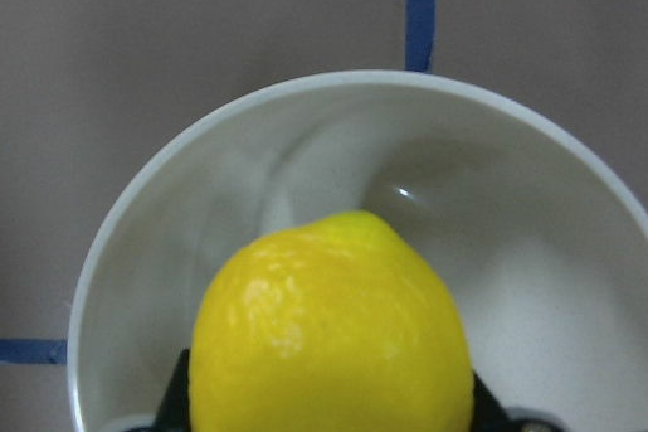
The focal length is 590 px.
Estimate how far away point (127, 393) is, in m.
0.16
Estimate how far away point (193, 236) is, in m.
0.18
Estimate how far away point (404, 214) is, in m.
0.20
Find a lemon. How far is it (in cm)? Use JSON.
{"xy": [331, 360], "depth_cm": 13.2}
